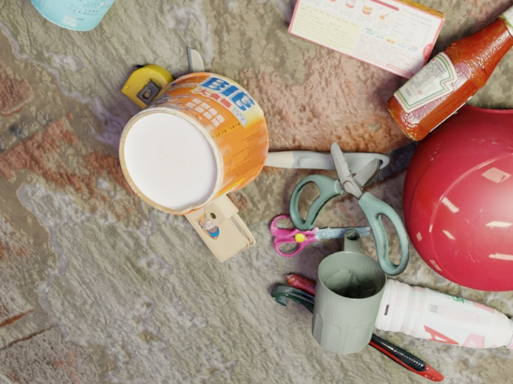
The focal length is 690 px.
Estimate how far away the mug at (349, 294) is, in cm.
86.5
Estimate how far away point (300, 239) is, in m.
0.889
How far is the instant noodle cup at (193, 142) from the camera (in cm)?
77.6
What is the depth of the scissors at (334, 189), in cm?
81.2
